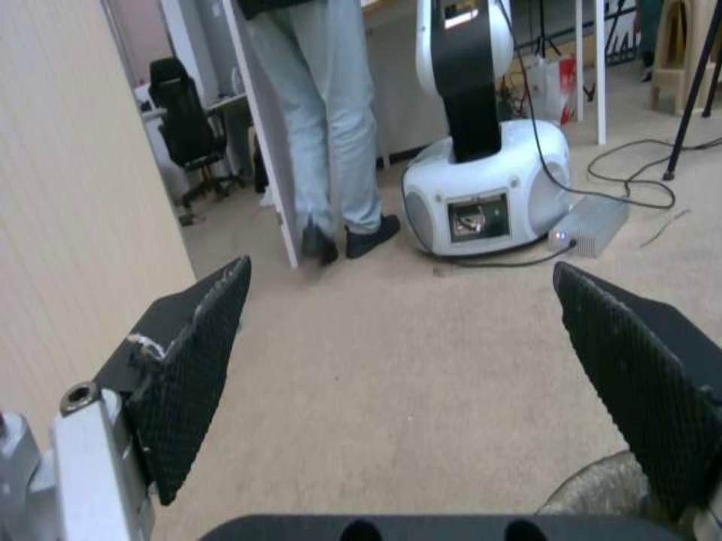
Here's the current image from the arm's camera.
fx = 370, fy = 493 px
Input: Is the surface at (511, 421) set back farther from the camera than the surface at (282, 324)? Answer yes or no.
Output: no
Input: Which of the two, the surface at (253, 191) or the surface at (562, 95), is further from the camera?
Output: the surface at (253, 191)
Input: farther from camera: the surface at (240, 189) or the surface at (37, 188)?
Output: the surface at (240, 189)
